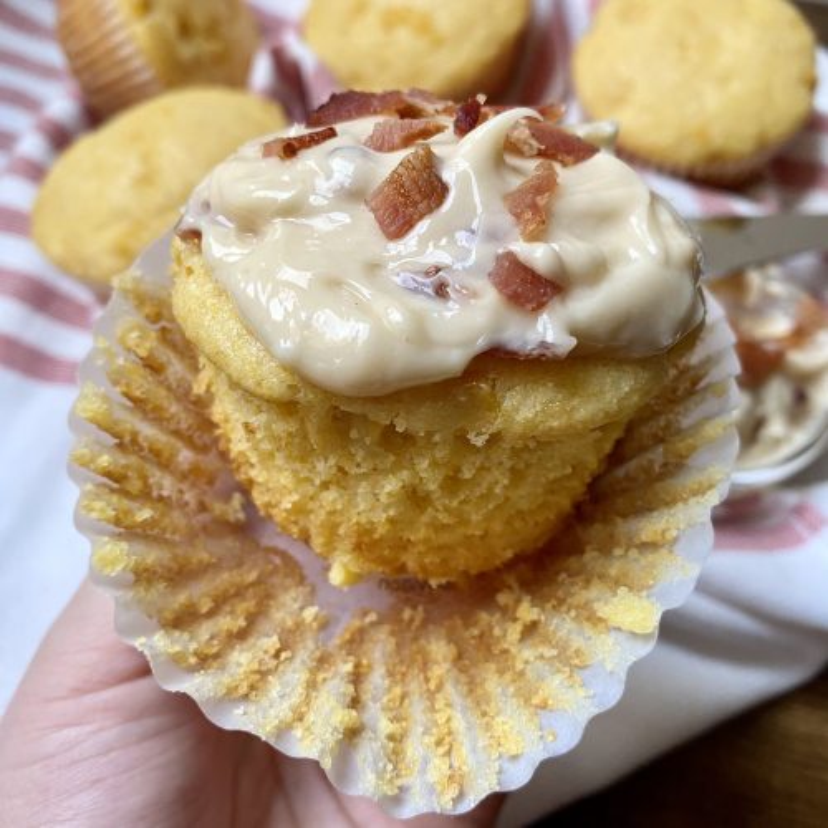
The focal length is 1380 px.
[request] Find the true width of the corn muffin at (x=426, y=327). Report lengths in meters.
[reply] About 0.068 m.
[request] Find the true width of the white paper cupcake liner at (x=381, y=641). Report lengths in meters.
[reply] About 0.093 m.
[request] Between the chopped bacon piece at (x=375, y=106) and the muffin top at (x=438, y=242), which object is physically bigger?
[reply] The muffin top.
